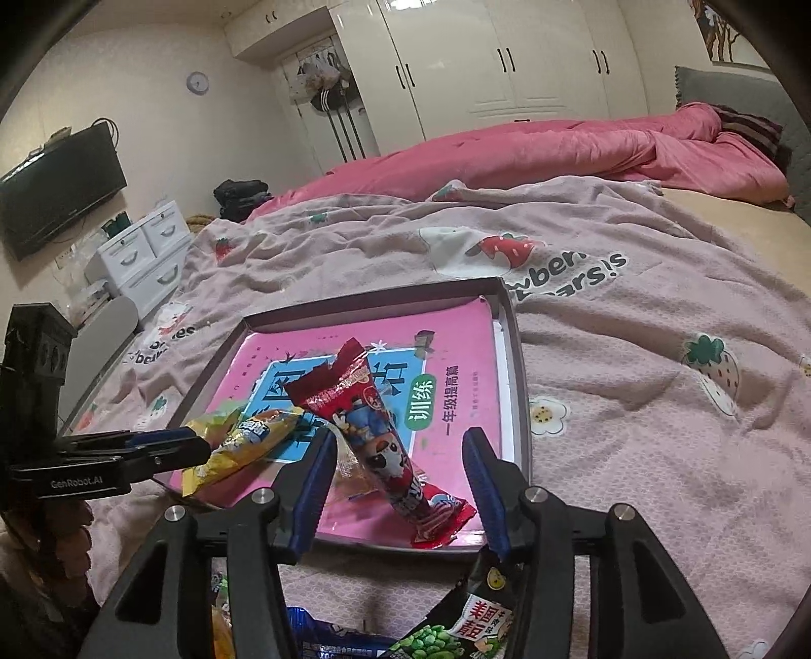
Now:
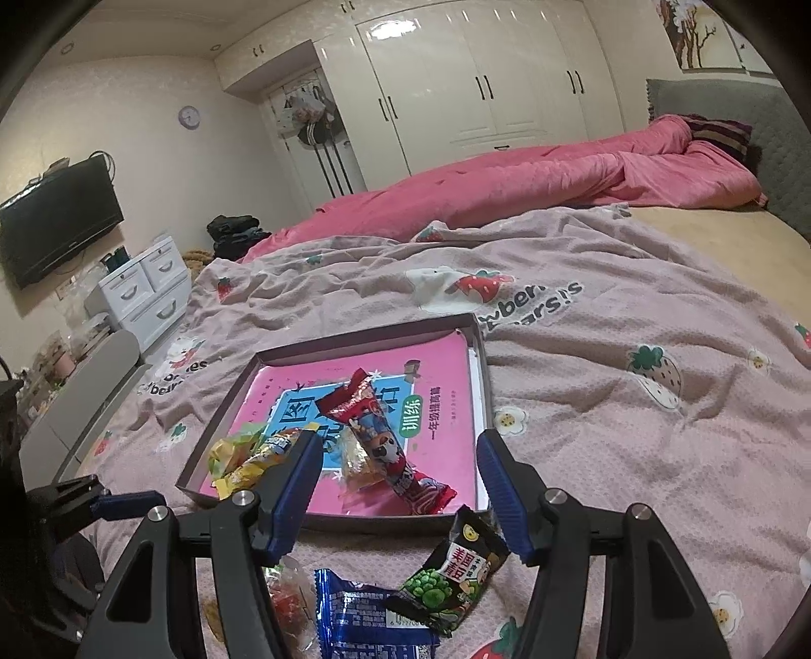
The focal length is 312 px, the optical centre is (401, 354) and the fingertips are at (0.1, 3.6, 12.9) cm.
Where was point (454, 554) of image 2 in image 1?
[473, 609]
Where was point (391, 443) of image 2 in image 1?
[392, 450]
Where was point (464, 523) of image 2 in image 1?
[489, 566]
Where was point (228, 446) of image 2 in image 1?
[200, 428]
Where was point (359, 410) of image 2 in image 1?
[348, 402]
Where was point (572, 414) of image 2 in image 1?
[619, 412]
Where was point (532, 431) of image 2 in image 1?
[574, 431]
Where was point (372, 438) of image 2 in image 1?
[366, 442]
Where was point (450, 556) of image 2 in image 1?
[467, 613]
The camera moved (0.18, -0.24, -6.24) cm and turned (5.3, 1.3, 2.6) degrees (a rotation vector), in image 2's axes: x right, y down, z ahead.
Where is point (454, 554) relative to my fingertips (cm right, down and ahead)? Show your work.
Same point in image 1: (473, 609)
Lens distortion: too large to triangulate
Depth ≈ 14.4 cm
Right of the camera ≈ 2.9 cm
Down from the camera ≈ 10.9 cm
From the fingertips = (right, down, depth) - fingertips = (2.9, 10.9, 14.4) - (0.1, 3.6, 12.9) = (2.8, 7.3, 1.5) cm
Between the fingers? no
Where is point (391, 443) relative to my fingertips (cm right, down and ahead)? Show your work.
Same point in image 1: (392, 450)
Lens distortion: small
Without the rotation = (392, 450) rotated by (-5.3, -1.3, -2.6) degrees = (390, 483)
Parallax in y = 483 - 443 = 40 px
Pixels from centre = 483 - 354 = 129 px
Depth = (focal length * move down - pixels from centre * move ahead) / parallax = (312 * (-0.24) - 129 * (-6.24)) / 40 = (-74.88 - (-804.96)) / 40 = 730.08 / 40 = 18.3 cm
Right of the camera ≈ -0.7 cm
Down from the camera ≈ 5.3 cm
From the fingertips = (right, down, depth) - fingertips = (-0.7, 5.3, 18.3) - (0.1, 3.6, 12.9) = (-0.8, 1.7, 5.4) cm
Between the fingers? no
